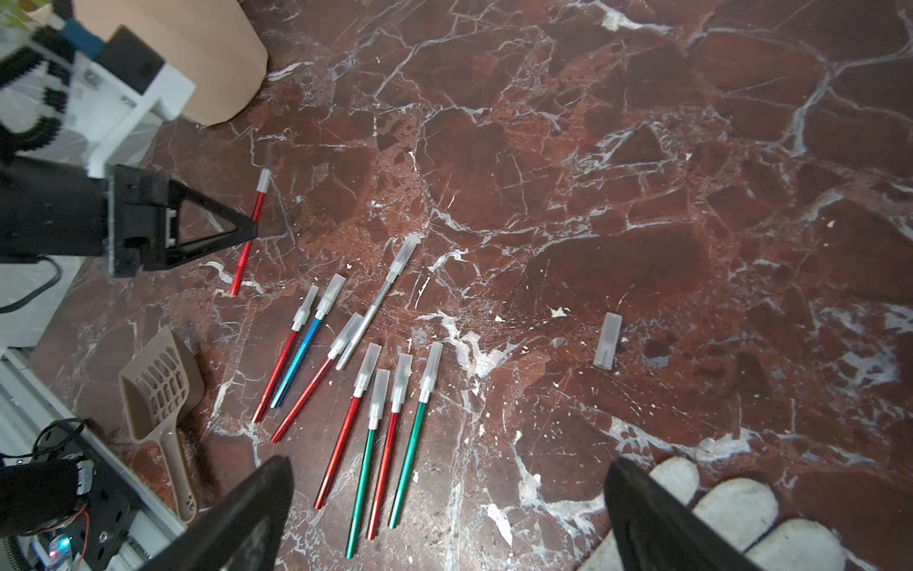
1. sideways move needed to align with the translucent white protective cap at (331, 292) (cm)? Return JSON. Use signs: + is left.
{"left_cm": 12.2}
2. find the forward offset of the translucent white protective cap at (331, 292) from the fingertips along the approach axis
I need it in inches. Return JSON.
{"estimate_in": 9.2}
